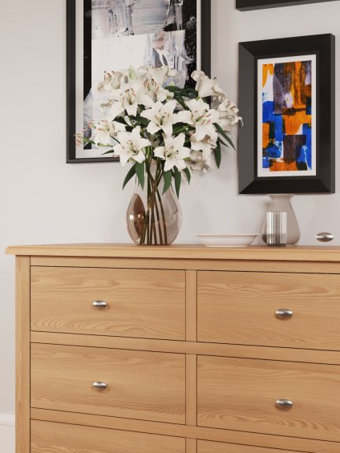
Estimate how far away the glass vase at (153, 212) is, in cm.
262.9
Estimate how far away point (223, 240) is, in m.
2.516
